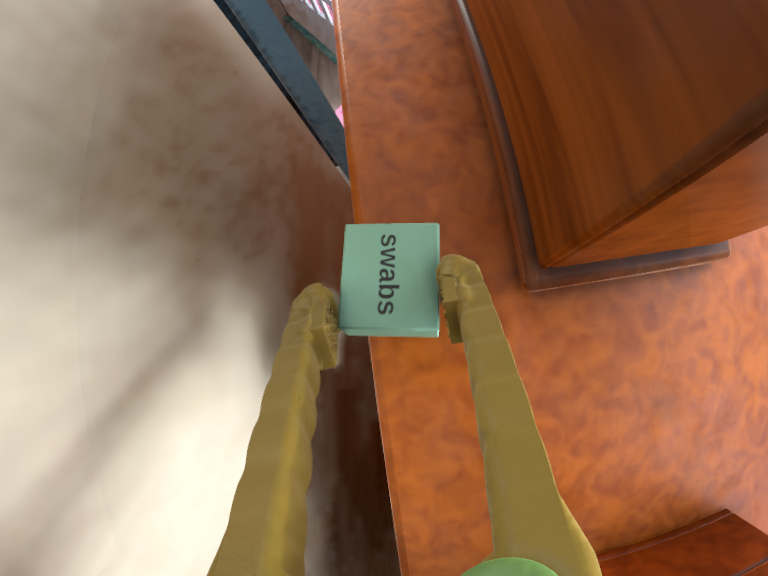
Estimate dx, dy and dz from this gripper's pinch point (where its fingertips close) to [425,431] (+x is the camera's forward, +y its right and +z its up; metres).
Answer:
(0.054, 0.024, -0.083)

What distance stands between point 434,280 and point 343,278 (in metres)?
0.04

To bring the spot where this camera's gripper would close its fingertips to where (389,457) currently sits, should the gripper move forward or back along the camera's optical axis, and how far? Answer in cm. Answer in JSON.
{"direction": "forward", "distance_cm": 5.6}

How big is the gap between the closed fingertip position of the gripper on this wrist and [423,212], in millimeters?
88

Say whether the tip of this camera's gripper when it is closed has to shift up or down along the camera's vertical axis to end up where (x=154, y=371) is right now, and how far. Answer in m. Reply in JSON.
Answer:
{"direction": "down", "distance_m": 0.034}

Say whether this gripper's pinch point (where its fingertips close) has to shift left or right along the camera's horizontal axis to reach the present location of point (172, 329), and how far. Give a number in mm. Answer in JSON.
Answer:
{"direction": "left", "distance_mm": 105}

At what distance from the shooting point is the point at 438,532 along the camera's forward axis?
218 millimetres

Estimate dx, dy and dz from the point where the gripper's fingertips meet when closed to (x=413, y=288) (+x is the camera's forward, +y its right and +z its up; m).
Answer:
(-0.003, 0.011, 0.004)

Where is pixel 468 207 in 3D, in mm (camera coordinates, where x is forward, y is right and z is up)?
(237, 52, 50)

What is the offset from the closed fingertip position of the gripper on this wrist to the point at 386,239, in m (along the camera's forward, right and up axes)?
(0.005, 0.000, 0.026)

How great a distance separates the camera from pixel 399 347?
0.771ft

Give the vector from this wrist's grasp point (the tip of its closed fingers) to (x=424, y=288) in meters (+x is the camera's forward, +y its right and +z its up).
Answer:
(-0.003, 0.016, 0.004)

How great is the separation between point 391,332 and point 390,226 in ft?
0.16

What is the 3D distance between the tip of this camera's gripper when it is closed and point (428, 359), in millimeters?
74

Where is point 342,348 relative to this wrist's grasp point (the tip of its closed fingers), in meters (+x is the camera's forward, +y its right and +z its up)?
(0.304, -0.053, -0.070)

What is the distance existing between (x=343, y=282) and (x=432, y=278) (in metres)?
0.04

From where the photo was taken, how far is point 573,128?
116 mm

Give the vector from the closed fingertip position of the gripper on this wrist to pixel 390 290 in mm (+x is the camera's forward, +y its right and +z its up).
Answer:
(-2, 1, 3)

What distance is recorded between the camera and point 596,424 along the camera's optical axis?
21.0 centimetres

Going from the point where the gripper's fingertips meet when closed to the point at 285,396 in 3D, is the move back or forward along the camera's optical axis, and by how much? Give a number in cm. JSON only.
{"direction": "back", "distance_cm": 7.0}
